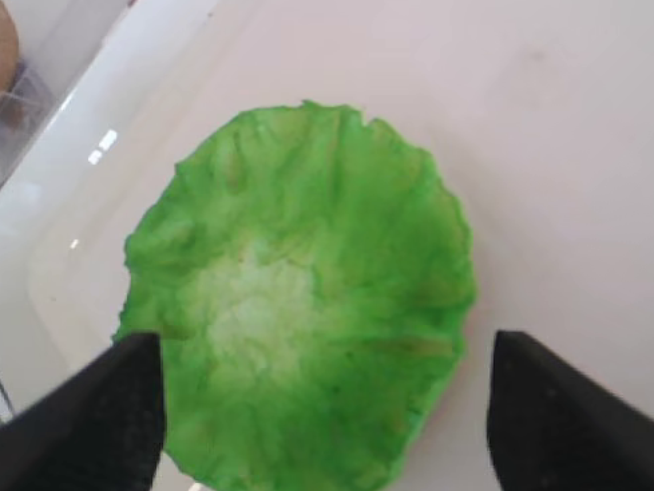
> Which sits further from the lens, pixel (74,254) or pixel (167,210)? Return JSON.
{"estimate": "pixel (74,254)"}
> Tell me how much more distant pixel (538,26) is than pixel (574,474). Answer in centimeters. Return JSON.
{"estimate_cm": 10.2}
> Find the depth of pixel (419,169). Answer in centimeters. Return JSON.
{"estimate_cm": 16.9}
> what depth is pixel (24,107) at
Answer in centimeters. Return JSON.
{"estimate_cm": 27.7}
> Tell me the distance between pixel (538,26) and pixel (167,210). Answer in centimeters. Return JSON.
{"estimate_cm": 12.2}
> What's the distance to pixel (100,75) from the camera position? Answer in centimeters. Return JSON.
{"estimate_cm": 24.8}
